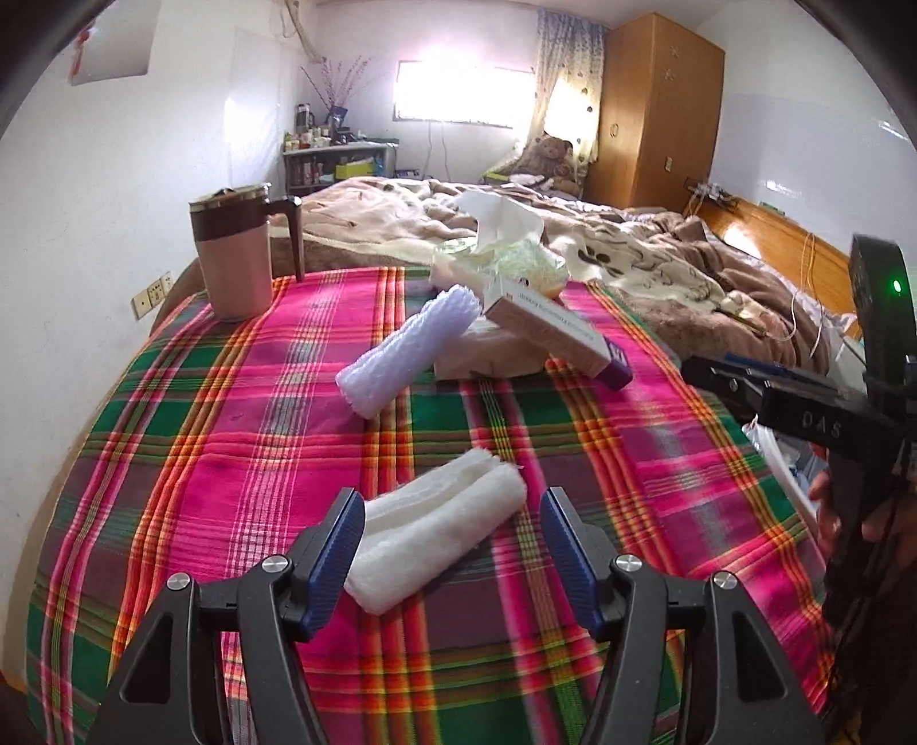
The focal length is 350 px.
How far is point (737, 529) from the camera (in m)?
0.171
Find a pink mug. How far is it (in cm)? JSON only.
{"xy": [235, 258], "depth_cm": 26.6}
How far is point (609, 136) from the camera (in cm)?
168.8
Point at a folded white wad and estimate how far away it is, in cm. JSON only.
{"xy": [436, 545], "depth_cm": 14.5}
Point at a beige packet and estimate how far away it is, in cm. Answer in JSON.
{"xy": [488, 356], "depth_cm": 25.3}
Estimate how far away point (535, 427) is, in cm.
23.2
